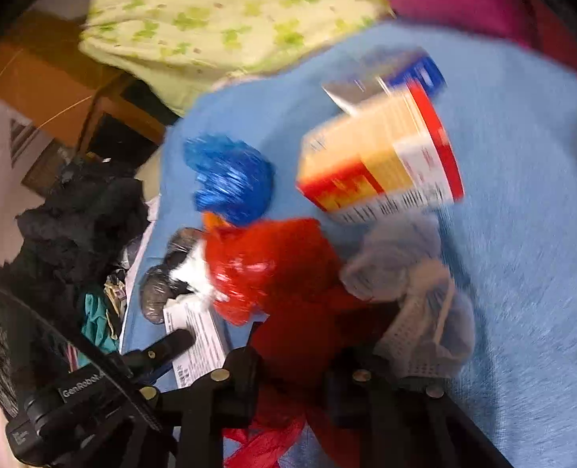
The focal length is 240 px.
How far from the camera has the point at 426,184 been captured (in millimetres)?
104

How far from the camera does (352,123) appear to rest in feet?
0.395

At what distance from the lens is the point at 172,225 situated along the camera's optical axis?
0.410m

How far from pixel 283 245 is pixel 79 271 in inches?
24.89

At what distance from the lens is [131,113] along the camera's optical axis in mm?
699

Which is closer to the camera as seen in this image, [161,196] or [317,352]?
[317,352]

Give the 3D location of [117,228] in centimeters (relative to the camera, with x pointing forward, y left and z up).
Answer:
(54.0, 45.9, 3.1)

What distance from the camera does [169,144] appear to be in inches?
21.96

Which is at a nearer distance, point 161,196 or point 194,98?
point 161,196

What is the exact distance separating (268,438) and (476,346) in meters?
0.112

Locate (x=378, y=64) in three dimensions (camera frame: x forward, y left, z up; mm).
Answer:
(158, -74, 145)

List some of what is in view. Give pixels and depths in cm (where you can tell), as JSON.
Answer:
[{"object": "wooden cabinet", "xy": [64, 88]}, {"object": "red plastic bag", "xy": [279, 270], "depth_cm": 11.8}]

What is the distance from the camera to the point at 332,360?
85 mm

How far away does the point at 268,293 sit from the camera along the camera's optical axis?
12.1cm

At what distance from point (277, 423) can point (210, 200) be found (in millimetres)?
181

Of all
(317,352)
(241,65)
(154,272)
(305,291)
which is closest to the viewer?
(317,352)

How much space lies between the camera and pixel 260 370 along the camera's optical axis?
0.084 metres

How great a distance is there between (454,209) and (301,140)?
182 millimetres
